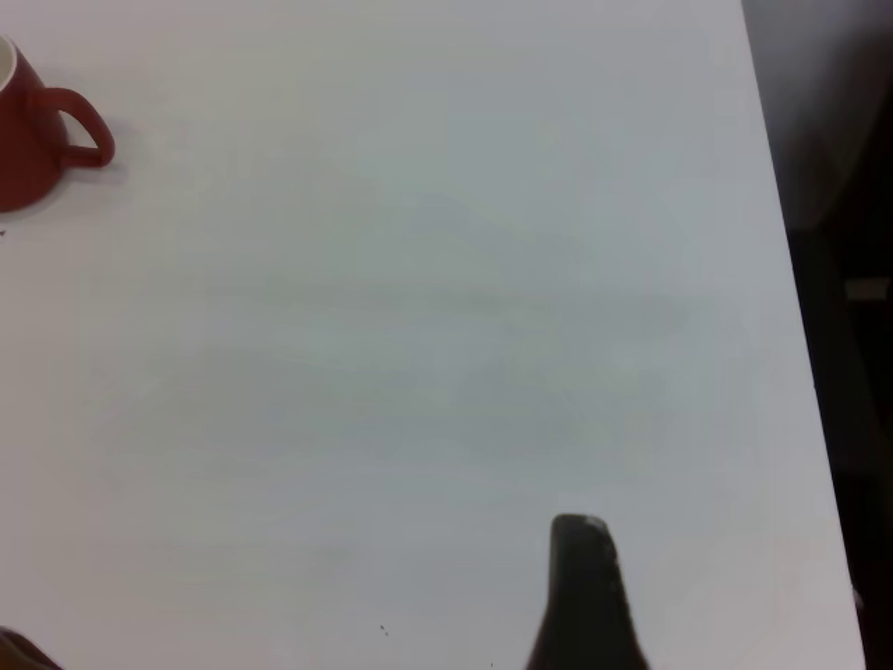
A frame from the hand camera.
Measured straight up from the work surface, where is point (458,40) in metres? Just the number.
0.000
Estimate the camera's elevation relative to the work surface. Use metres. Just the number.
0.464
